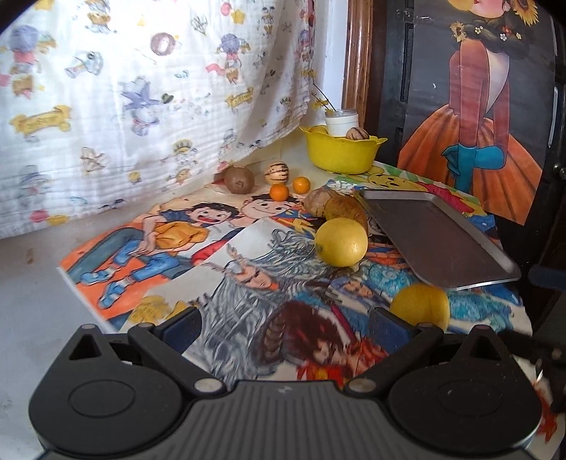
A curtain is raised over the photo from its bottom edge. Which of the white jar or the round yellow fruit at <340, 240> gets covered first?
the round yellow fruit

If x increases rightward in the image, is the image x of the white jar minus the image x of the brown fruit at <238, 181> positive or negative?
positive

After the wrist spins the camera half a turn around its viewing axis, where would the white jar be relative to the brown fruit at <238, 181>: left or right?
left

With two side-by-side cameras at this spot, which would have the smaller pixel offset between views: the round yellow fruit at <340, 240> or the white jar?
the white jar

After exchanging the positions of the white jar and the round yellow fruit at <340, 240>, would the camera see the round yellow fruit at <340, 240> as the nearer of the two?
no

